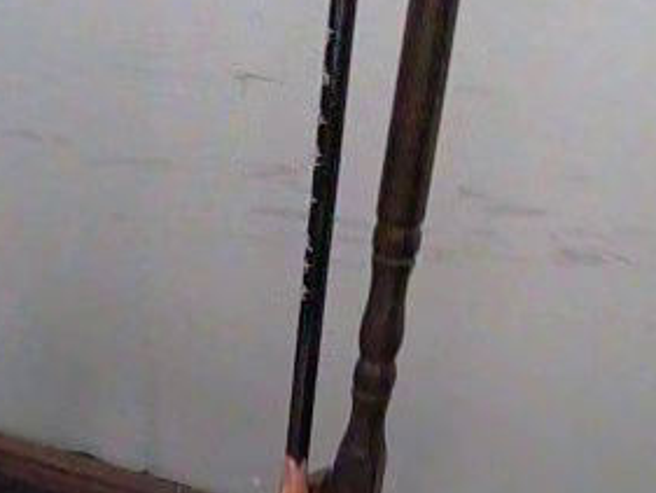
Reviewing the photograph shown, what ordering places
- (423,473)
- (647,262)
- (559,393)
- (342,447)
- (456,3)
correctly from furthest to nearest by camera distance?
(423,473)
(559,393)
(647,262)
(342,447)
(456,3)

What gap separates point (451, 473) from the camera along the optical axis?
0.44 meters

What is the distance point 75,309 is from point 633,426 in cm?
29.2

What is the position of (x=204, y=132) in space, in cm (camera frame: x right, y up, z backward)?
(-5.8, 5.3, -44.4)

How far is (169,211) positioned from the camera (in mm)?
462

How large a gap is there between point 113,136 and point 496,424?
0.23m

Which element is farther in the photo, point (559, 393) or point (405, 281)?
point (559, 393)

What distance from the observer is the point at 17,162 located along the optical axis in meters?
0.49

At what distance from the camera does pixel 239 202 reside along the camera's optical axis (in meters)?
0.45

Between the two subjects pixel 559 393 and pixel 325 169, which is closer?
pixel 325 169

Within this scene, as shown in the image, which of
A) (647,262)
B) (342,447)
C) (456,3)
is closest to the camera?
(456,3)

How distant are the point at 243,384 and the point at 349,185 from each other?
12.0cm

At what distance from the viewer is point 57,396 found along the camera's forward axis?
516 millimetres

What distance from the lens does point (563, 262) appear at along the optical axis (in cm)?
39.9

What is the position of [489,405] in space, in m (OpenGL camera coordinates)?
(0.076, -0.075, -0.426)

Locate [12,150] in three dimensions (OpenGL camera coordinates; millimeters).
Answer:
(-163, 49, -485)

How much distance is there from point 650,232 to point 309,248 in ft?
0.64

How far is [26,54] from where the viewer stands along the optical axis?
468 mm

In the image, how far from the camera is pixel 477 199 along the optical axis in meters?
0.41

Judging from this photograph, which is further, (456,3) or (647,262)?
(647,262)

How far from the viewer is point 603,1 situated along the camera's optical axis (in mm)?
370

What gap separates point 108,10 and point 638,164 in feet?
0.82

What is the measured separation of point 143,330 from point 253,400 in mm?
70
